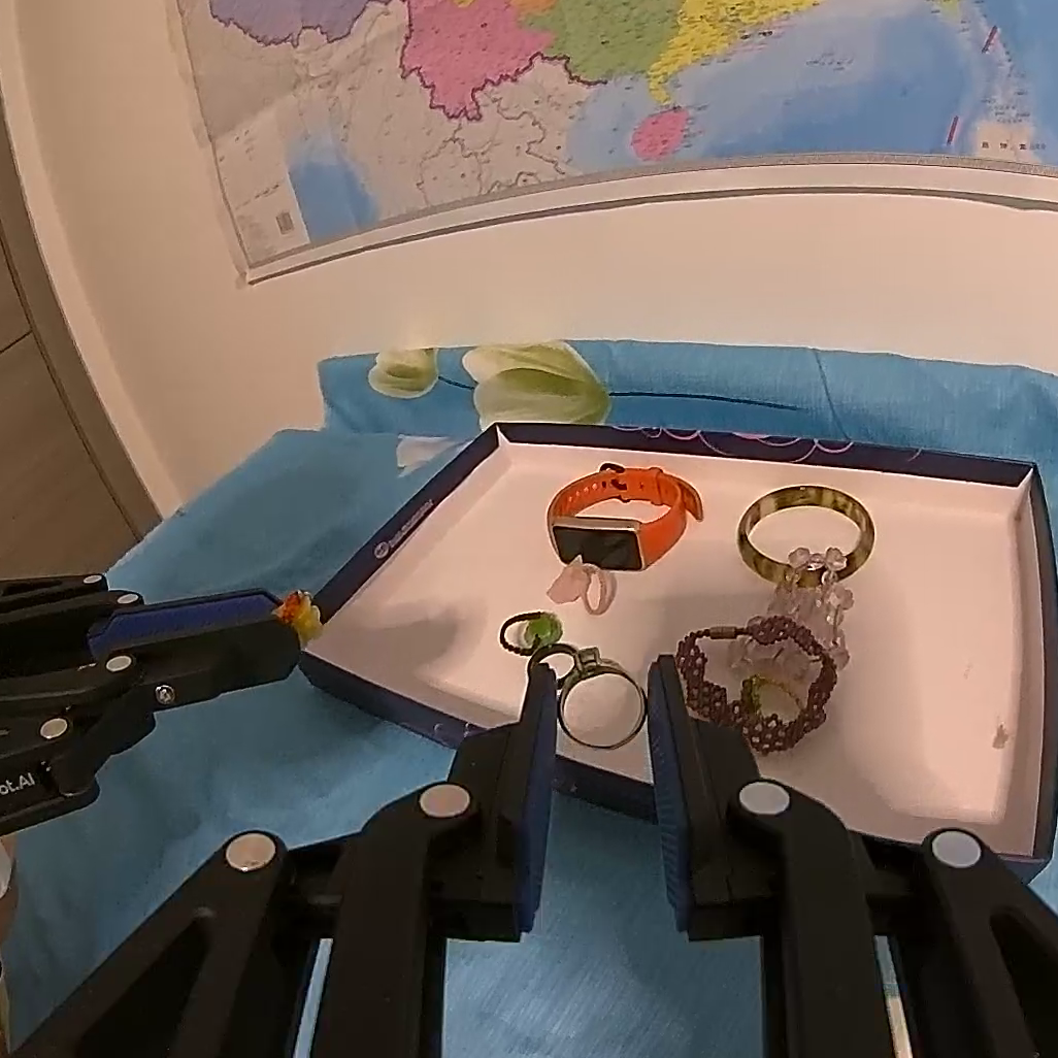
Quick one: depth of the orange watch @ (614, 544)?
~10.8 inches.
The orange watch @ (614, 544): how wide?
~2.7 inches.
What's the depth of the map @ (425, 9) in this frame?
~12.0 inches.
Where along the depth axis is the shallow box @ (946, 707), counting from the camera?
~7.4 inches.
